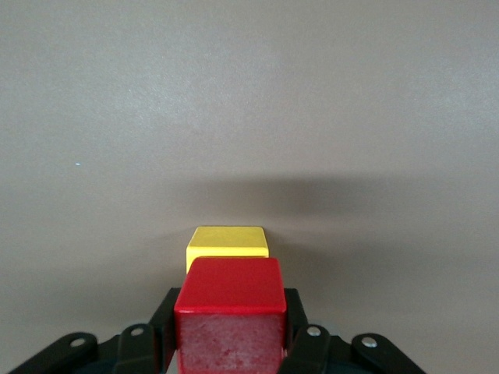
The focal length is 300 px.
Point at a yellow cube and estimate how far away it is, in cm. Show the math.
Position in the image: (212, 241)
Edges: (186, 250), (264, 236)
Span in pixels = √((264 - 186)² + (250 - 236)²) = 79 px
Physical span ≈ 5.3 cm
Depth = focal length · physical span / span in pixels = 300 · 5.3 / 79 = 20.1 cm
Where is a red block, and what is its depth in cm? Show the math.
Position in the image: (231, 301)
Edges: (175, 315), (285, 315)
Span in pixels = 285 - 175 = 110 px
Physical span ≈ 4.8 cm
Depth = focal length · physical span / span in pixels = 300 · 4.8 / 110 = 13.1 cm
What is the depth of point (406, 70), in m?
0.213
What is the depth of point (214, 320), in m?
0.132
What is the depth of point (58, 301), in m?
0.234
